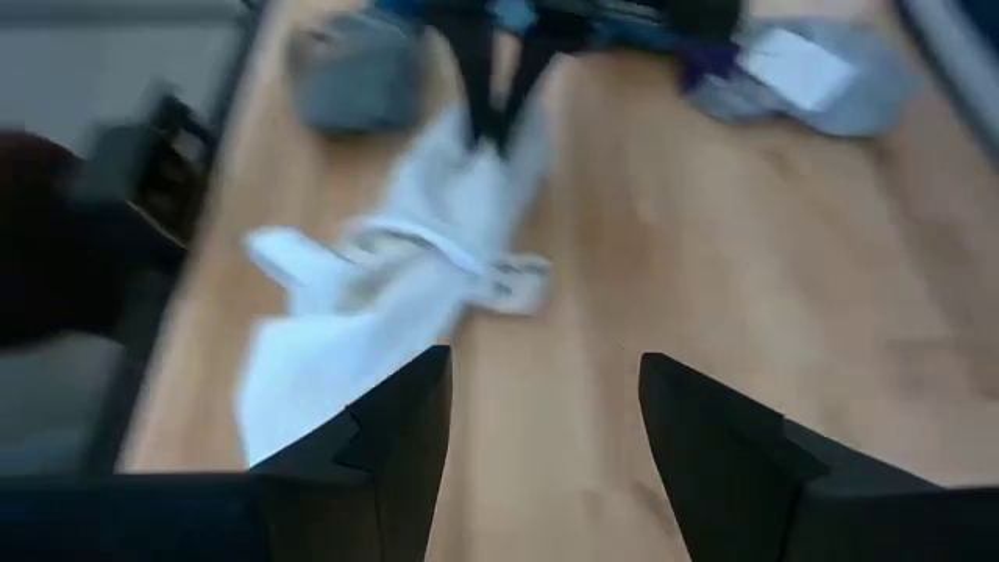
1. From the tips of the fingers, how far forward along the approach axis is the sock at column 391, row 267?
11 cm
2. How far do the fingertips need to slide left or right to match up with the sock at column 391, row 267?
Left 6 cm
